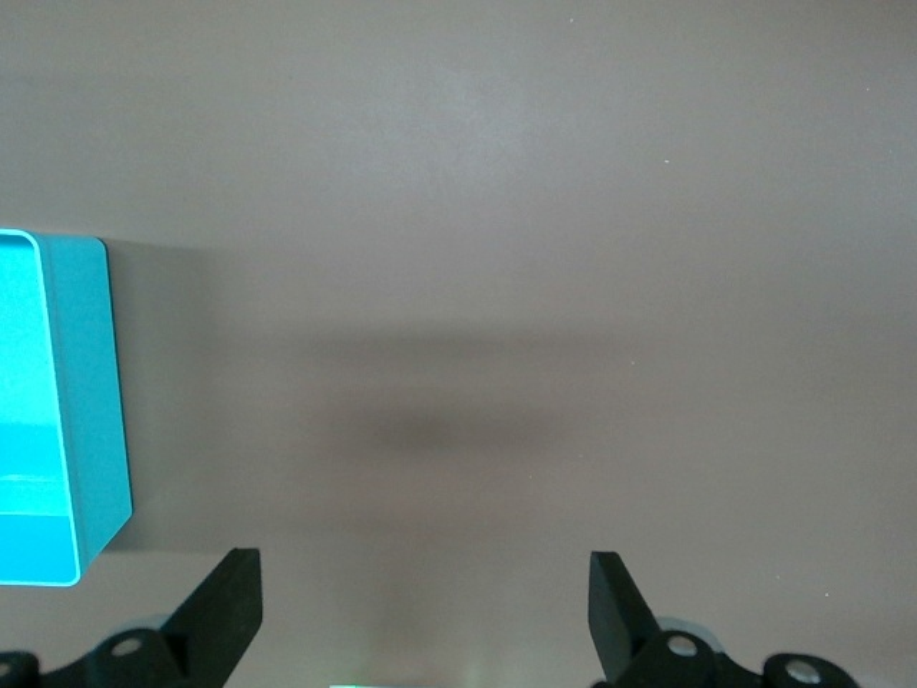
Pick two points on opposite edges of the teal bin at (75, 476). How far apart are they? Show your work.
Real size ~ 32.3 cm
Edges: (65, 237), (65, 585)
Size in the image = 585 - 237 = 348 px
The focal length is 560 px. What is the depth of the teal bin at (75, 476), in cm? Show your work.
Distance from the camera = focal length * real size / size in the image = 560 * 32.3 / 348 = 52.0 cm
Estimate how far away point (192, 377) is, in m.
0.563
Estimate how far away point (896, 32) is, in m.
0.484
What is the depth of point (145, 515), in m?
0.605
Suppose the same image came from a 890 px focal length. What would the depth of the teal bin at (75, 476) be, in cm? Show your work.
Distance from the camera = focal length * real size / size in the image = 890 * 32.3 / 348 = 82.6 cm
